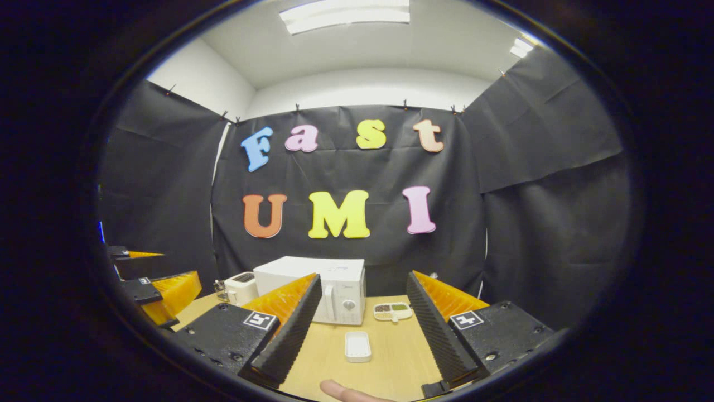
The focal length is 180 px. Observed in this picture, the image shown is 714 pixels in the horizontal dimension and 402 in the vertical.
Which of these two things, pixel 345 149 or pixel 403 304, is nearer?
pixel 403 304

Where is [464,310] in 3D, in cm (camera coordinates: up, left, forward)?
(-7.2, -6.4, 7.5)

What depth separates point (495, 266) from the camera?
0.780 m

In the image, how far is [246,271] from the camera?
0.956 metres

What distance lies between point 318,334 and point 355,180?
92.3cm

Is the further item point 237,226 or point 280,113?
point 280,113

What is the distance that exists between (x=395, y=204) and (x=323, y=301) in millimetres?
705

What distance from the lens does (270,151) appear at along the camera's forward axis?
1.077 metres

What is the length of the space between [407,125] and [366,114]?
0.296 meters

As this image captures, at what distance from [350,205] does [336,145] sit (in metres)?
0.450

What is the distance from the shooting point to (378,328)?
1.730 feet

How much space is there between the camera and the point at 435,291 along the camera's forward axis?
0.356 feet

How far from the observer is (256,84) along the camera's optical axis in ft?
5.077

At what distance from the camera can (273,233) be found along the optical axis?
1003 millimetres

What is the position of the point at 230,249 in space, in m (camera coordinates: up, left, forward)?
(-0.346, 0.880, 0.964)

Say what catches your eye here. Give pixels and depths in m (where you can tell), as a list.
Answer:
- sectioned dish (392, 311): 0.646 m
- small white food tray (357, 347)

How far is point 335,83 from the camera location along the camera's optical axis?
1.468 meters

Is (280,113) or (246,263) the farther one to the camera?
(280,113)
